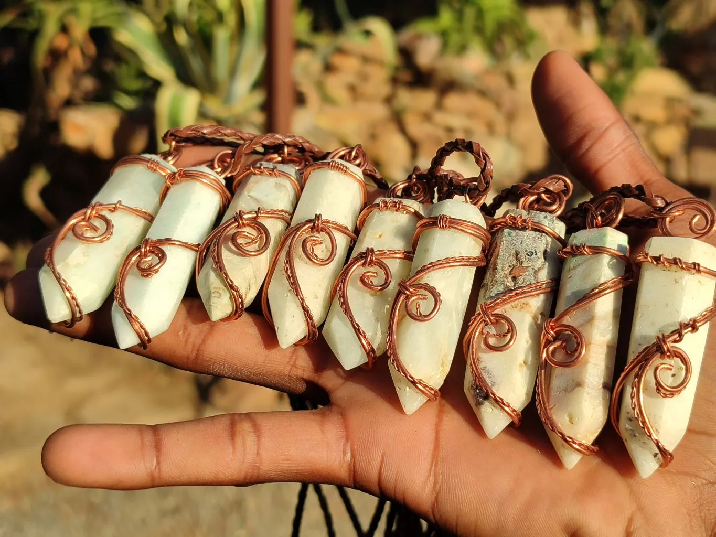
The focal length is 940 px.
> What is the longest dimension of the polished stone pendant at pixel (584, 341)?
5.2 cm.
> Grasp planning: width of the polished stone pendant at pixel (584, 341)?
1.6 cm.
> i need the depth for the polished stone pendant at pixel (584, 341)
20.3 cm.
